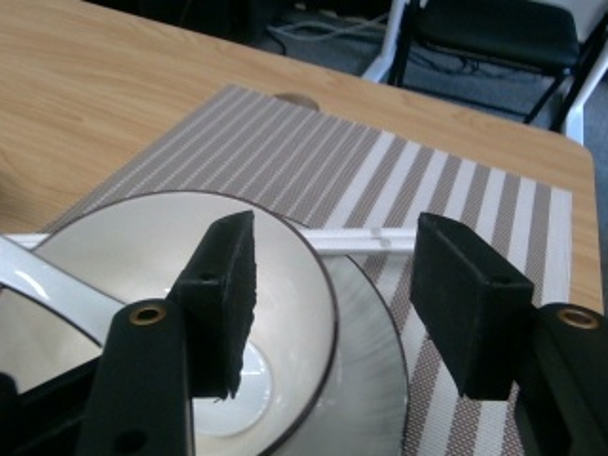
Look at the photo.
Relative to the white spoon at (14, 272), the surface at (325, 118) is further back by 218 millimeters.
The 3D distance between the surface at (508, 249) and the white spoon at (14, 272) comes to 264 millimeters.
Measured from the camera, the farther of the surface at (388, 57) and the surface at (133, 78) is the surface at (388, 57).
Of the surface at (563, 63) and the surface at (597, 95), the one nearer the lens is the surface at (563, 63).
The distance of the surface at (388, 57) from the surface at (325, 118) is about 1496 millimeters.
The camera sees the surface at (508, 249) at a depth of 268 millimeters.
